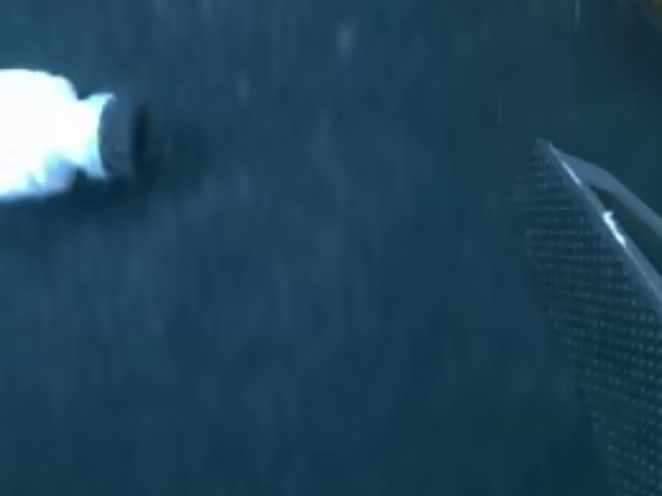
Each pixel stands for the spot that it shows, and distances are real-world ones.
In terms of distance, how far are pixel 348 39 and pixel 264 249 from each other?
0.077 m

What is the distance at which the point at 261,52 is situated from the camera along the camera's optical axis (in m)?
0.282

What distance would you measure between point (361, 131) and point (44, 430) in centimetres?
13.7

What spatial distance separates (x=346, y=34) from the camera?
281 mm

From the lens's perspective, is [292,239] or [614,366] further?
[292,239]

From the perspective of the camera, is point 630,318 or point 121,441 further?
point 121,441

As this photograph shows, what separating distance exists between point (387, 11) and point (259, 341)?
117mm

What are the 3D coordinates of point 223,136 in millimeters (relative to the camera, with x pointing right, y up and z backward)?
(-36, 37, -275)

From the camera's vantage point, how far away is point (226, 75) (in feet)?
0.923

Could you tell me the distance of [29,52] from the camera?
0.962 feet

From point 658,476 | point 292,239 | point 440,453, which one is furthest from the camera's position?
point 292,239

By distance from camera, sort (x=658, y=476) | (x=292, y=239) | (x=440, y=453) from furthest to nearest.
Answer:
(x=292, y=239)
(x=440, y=453)
(x=658, y=476)

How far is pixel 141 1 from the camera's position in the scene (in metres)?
0.294

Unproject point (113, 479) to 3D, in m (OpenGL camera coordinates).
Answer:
(-0.065, -0.069, -0.244)

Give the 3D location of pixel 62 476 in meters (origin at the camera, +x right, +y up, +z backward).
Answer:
(-0.081, -0.070, -0.246)

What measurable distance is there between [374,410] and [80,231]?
4.35 inches

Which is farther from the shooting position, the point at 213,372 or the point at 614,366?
the point at 213,372

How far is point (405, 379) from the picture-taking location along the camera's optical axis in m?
0.246

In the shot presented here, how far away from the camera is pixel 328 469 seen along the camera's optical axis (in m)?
0.240

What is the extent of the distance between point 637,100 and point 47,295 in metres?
0.190

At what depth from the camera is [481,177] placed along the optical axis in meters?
0.261

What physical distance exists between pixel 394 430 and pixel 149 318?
8.0 centimetres

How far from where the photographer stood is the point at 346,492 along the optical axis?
0.238 meters
